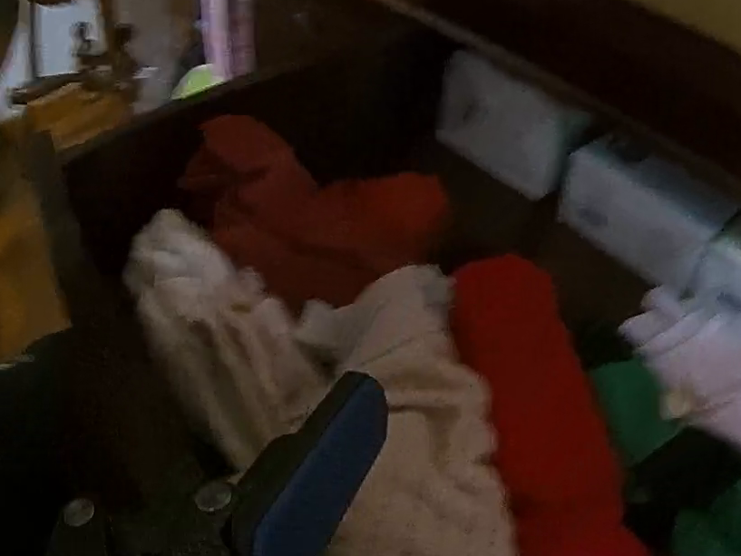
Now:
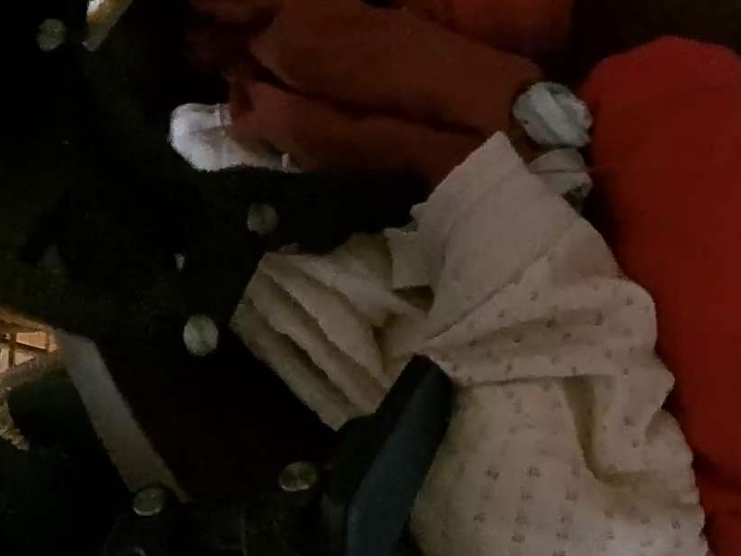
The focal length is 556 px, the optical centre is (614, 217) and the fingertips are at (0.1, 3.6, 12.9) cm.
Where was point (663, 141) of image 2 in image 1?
[496, 317]
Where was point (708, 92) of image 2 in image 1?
[527, 294]
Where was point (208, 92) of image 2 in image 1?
[191, 208]
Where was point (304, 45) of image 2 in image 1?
[276, 198]
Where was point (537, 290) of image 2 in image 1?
[416, 355]
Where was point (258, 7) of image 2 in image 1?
[254, 164]
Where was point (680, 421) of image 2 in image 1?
[499, 468]
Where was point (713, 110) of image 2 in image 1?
[528, 303]
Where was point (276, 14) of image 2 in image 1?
[265, 172]
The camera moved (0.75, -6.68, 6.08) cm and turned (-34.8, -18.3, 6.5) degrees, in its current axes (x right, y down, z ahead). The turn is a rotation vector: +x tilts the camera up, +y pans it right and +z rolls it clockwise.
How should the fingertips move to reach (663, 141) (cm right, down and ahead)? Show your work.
Same point in image 1: (496, 317)
Lens distortion: small
Corrected for the turn = (496, 317) rotated by (34.8, 18.3, -6.5) degrees = (671, -36)
Disparity in y = -36 − 141 = -177 px
Pixels from centre = -36 − 217 = -253 px
Depth = (focal length × move down − pixels from centre × move ahead) / disparity = (556 × (-6.68) − (-253) × 6.08) / (-177) = (-3714.08 − (-1538.24)) / (-177) = -2175.84 / (-177) = 12.3 cm
Right of the camera = (x − centre x) × depth / focal length = (663 − 614) × 12.3 / 556 = 1.1 cm
Down from the camera = (y − centre y) × depth / focal length = (141 − 217) × 12.3 / 556 = -1.7 cm
From the fingertips = (right, down, depth) − fingertips = (1.1, -1.7, 12.3) − (0.1, 3.6, 12.9) = (1.0, -5.3, -0.6) cm
If I closed now, would that point be between the fingertips? no
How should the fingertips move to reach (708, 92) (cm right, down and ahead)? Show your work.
Same point in image 1: (527, 294)
Lens distortion: small
Corrected for the turn = (527, 294) rotated by (34.8, 18.3, -6.5) degrees = (701, -68)
Disparity in y = -68 − 92 = -160 px
Pixels from centre = -68 − 217 = -285 px
Depth = (focal length × move down − pixels from centre × move ahead) / disparity = (556 × (-6.68) − (-285) × 6.08) / (-160) = (-3714.08 − (-1732.8)) / (-160) = -1981.28 / (-160) = 12.4 cm
Right of the camera ≈ 2.2 cm
Down from the camera ≈ -2.9 cm
From the fingertips = (right, down, depth) − fingertips = (2.2, -2.9, 12.4) − (0.1, 3.6, 12.9) = (2.1, -6.5, -0.5) cm
If I closed now, would that point be between the fingertips? no
